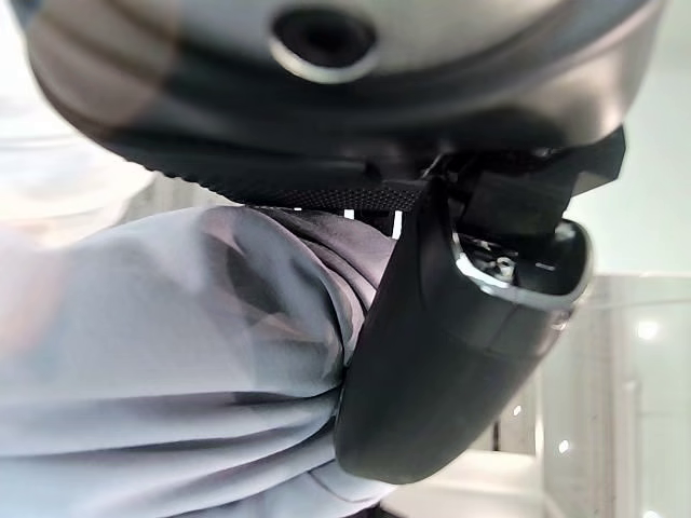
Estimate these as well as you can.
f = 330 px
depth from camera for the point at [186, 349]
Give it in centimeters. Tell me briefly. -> The camera is 8.5 cm from the point at [186, 349].
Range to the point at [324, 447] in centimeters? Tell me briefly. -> It's roughly 9.3 cm from the lens.
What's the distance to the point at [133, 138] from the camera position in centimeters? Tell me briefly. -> Its depth is about 6.1 cm.
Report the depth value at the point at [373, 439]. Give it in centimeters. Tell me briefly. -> It's roughly 8.3 cm from the lens.
